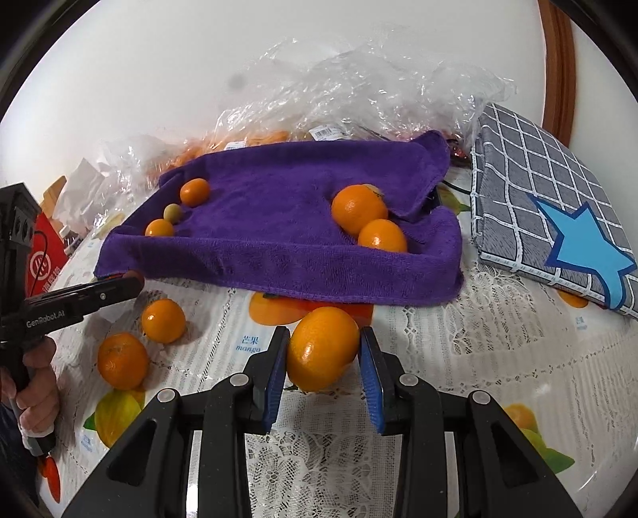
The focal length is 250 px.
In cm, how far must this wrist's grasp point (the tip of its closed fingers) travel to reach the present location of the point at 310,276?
3.9

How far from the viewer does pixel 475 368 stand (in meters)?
0.113

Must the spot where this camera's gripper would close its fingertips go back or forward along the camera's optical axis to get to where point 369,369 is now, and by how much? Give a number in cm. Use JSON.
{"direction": "back", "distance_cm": 4.0}

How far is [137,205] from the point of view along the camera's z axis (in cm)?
33.4

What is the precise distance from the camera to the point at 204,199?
0.270 meters

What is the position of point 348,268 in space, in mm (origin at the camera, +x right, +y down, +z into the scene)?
(14, -1, 138)

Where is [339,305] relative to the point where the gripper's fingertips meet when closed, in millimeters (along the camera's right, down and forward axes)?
(9, -14, 25)

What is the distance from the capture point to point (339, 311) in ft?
0.375

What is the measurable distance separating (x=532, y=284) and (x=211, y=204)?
1.107 ft

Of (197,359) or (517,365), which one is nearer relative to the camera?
(517,365)

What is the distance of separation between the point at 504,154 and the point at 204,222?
0.357m

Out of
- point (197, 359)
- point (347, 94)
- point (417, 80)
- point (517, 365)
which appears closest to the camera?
point (517, 365)

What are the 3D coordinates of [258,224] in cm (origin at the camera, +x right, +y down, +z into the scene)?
(-6.2, -4.4, 22.6)

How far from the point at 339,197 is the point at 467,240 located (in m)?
0.116

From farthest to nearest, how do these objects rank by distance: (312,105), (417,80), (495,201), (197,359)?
1. (312,105)
2. (417,80)
3. (495,201)
4. (197,359)

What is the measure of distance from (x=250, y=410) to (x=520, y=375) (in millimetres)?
147

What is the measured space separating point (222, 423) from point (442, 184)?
0.985 ft

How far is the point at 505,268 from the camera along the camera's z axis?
0.151 metres

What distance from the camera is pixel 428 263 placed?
126 millimetres

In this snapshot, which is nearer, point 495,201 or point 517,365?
point 517,365

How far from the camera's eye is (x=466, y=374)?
112 millimetres

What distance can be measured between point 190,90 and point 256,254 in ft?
1.640

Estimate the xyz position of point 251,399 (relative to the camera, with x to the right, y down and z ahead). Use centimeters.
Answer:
(-2.4, 4.2, 7.0)

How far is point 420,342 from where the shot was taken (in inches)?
5.17

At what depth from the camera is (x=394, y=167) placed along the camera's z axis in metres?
0.263

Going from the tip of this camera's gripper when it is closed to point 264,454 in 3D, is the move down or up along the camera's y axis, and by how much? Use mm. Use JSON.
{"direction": "down", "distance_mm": 56}

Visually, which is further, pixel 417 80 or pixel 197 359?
pixel 417 80
